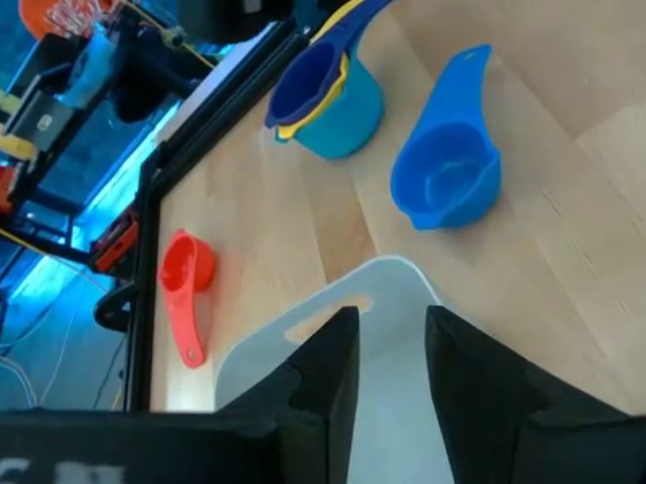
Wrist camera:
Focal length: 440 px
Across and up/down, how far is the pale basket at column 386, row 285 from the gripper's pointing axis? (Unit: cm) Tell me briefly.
Shift 1 cm to the right and 4 cm down.
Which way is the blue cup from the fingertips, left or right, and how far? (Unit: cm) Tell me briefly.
Close to 5 cm to the right.
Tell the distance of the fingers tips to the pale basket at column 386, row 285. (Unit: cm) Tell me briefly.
About 10 cm.
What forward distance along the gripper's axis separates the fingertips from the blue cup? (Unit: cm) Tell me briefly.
The blue cup: 19 cm.
